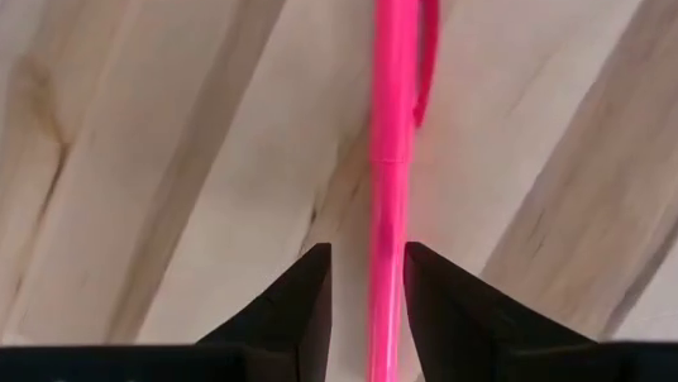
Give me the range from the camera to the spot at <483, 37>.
The depth is 0.115 m.
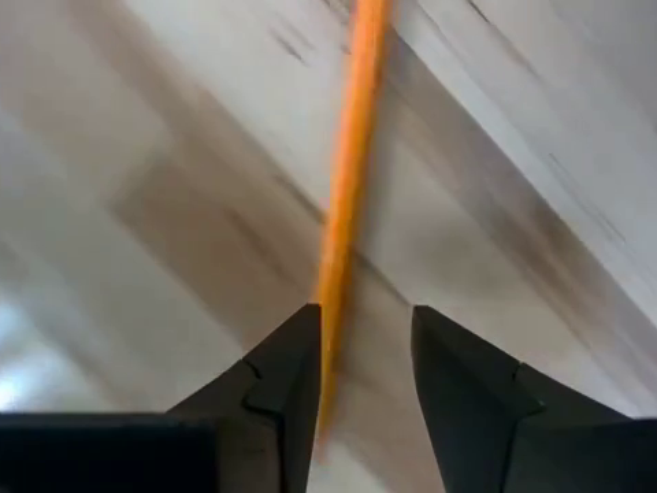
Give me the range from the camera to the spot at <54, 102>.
The depth is 0.121 m.
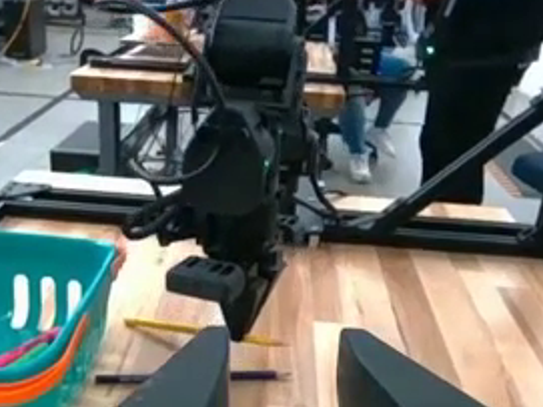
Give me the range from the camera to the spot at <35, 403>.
The depth is 0.437 m.
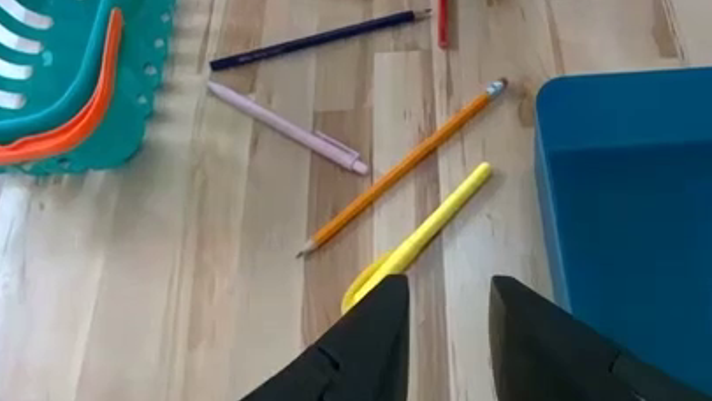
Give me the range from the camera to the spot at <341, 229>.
The depth is 0.366 m.
